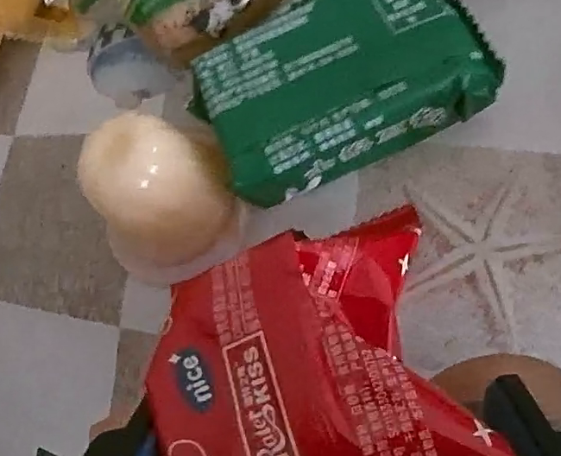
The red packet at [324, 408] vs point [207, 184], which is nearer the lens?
the red packet at [324, 408]
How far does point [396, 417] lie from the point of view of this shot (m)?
0.079m
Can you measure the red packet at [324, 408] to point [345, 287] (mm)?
28mm
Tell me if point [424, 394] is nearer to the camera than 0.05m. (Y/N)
N
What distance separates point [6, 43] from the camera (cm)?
19.6cm
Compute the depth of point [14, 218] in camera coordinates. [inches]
6.7in
